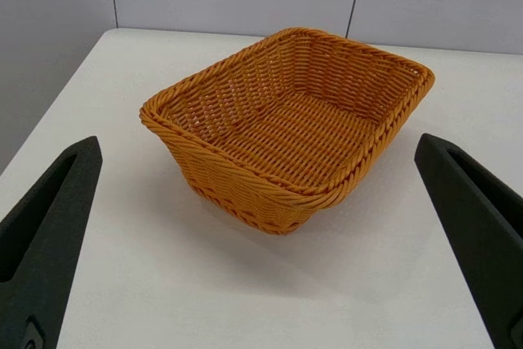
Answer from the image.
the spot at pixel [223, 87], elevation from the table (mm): 61
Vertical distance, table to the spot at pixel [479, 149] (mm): 0
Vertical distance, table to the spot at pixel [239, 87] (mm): 50
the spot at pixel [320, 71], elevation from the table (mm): 41
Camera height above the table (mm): 296
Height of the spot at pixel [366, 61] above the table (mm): 74
